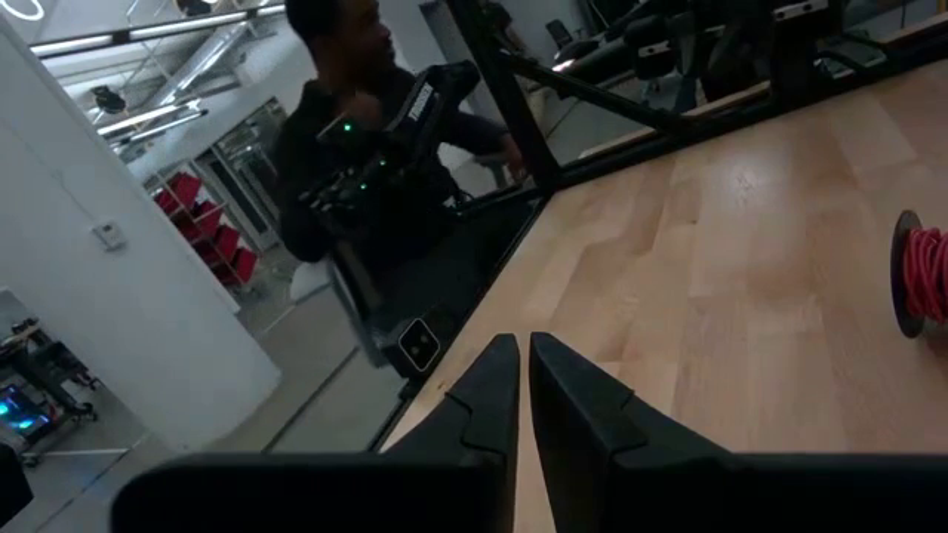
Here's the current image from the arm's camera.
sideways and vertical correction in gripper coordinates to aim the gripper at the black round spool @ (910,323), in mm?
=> 222 mm to the right; 62 mm down
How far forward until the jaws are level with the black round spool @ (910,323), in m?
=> 0.135 m
